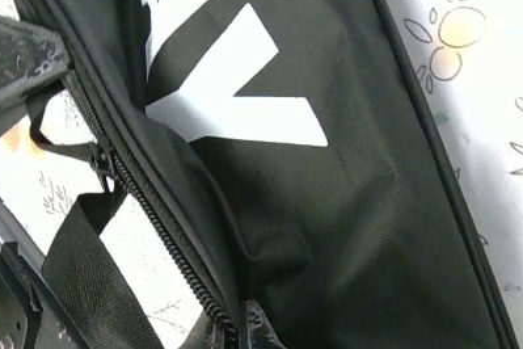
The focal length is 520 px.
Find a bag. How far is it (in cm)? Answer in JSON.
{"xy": [241, 85], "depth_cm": 18.5}
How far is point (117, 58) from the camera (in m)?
0.170
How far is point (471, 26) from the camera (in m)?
0.138
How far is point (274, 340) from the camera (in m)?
0.111
